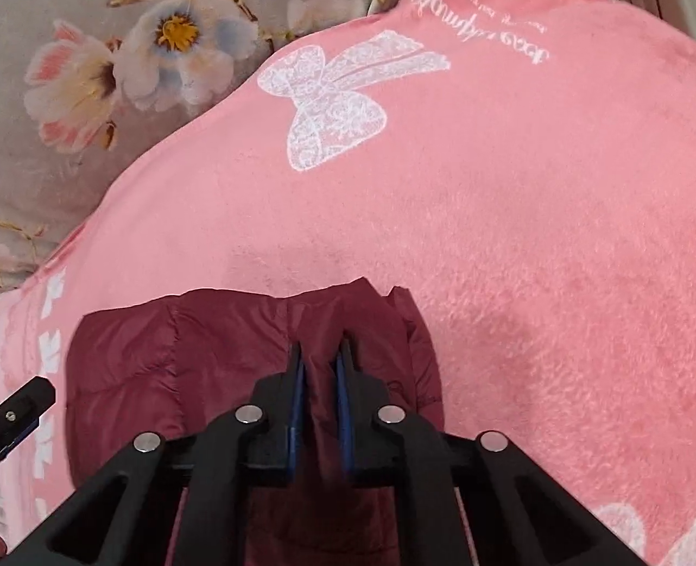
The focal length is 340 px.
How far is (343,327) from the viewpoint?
12.4cm

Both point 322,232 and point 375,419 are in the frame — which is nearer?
point 375,419

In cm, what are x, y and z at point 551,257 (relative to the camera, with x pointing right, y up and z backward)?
(12.5, 1.4, -17.7)

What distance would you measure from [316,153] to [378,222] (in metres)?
0.12

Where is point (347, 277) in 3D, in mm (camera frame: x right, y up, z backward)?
(-1, 4, -231)

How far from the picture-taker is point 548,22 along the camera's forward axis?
0.880 feet

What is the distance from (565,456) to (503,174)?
187mm

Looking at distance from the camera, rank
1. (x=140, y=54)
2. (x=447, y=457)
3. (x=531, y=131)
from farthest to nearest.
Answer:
(x=140, y=54), (x=531, y=131), (x=447, y=457)

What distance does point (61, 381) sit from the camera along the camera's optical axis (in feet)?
1.16

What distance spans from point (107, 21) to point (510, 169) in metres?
0.50

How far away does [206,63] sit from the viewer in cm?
39.2

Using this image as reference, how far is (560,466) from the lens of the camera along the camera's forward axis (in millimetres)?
126

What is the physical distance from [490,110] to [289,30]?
14.35 inches

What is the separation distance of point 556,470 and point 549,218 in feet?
0.49

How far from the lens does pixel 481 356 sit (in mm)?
172

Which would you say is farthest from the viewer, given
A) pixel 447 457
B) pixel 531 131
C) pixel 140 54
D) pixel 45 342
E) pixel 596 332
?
pixel 45 342

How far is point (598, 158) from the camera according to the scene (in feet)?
0.61

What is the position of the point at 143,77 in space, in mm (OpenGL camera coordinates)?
(-297, 300, -353)

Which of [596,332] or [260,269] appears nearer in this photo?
[596,332]

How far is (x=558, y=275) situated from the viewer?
0.17 metres

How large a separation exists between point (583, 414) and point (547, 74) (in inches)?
11.75

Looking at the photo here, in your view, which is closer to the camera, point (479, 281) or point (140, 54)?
point (479, 281)

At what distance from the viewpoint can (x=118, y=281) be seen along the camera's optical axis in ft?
1.21
